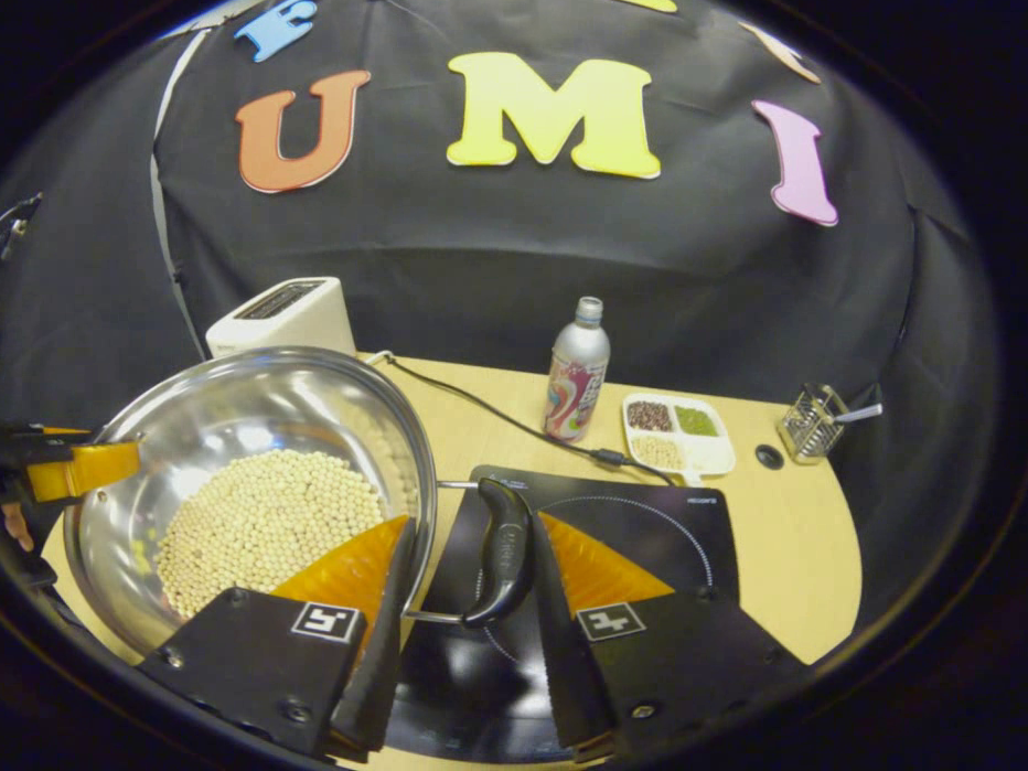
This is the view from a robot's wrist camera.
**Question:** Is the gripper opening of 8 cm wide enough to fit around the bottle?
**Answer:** Yes.

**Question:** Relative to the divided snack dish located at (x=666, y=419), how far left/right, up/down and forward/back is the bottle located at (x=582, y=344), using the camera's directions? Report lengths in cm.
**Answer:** Left: 16.2 cm, up: 10.6 cm and back: 8.2 cm.

